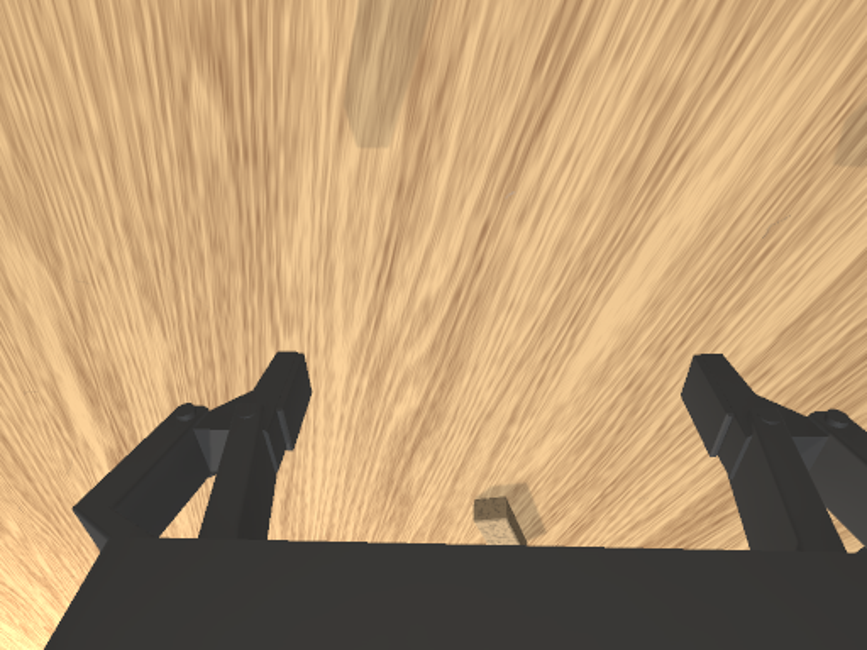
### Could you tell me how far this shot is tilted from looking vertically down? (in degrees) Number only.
46

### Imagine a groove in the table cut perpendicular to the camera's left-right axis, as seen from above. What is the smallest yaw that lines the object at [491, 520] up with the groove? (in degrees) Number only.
21

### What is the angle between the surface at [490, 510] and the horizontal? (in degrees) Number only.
89

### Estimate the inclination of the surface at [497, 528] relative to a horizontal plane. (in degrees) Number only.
1

